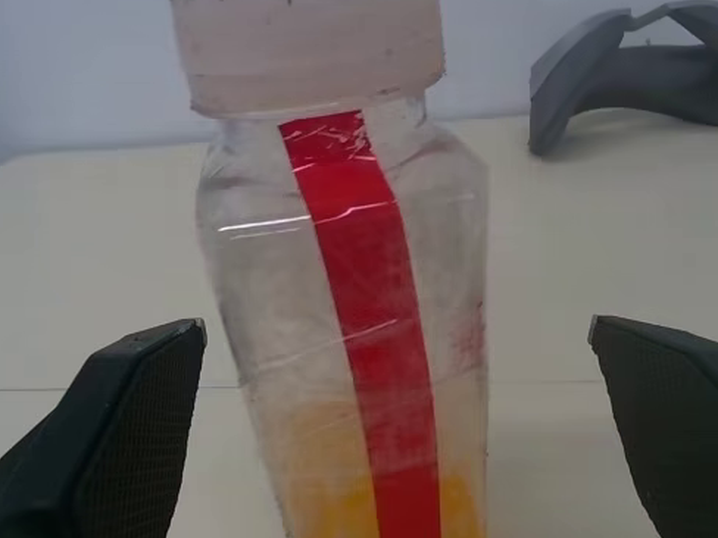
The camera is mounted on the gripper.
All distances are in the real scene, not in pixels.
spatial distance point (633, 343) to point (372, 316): 1.6 inches
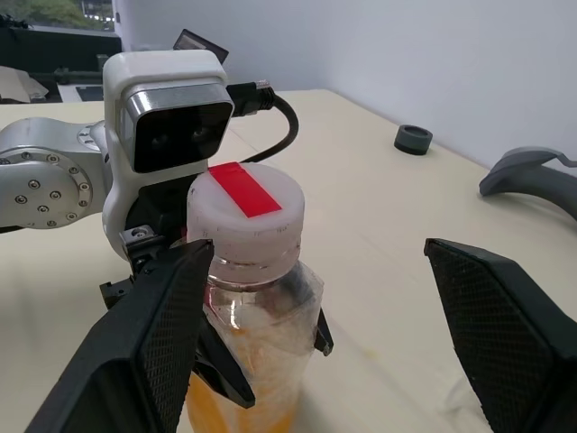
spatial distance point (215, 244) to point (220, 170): 1.5 inches
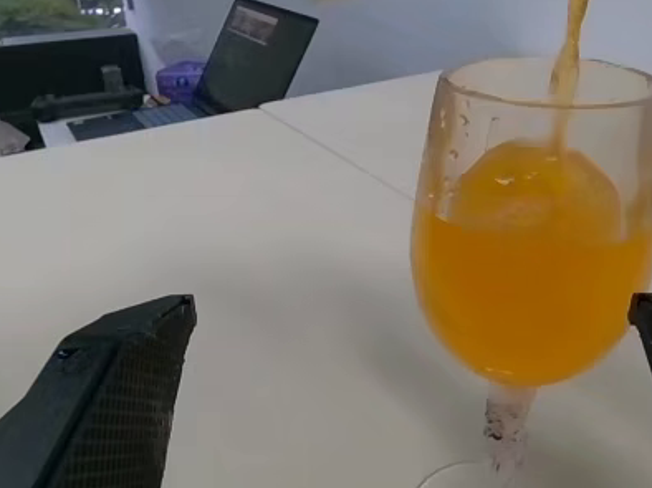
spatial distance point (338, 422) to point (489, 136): 7.2 inches
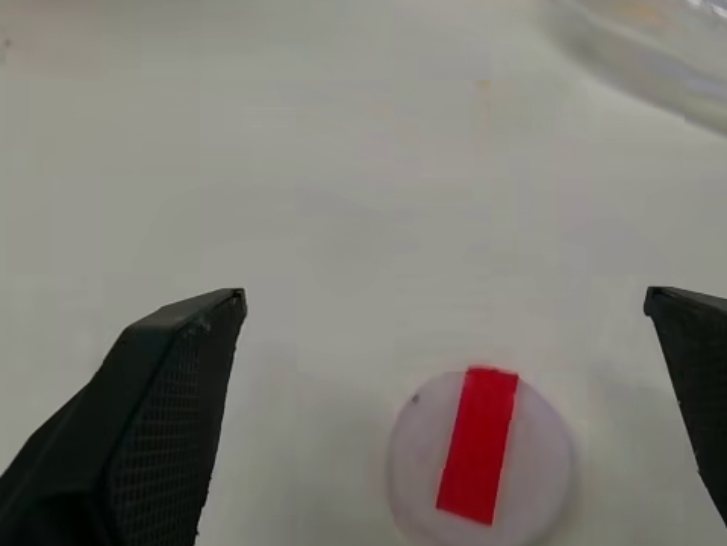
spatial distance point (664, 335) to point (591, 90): 6.3 inches
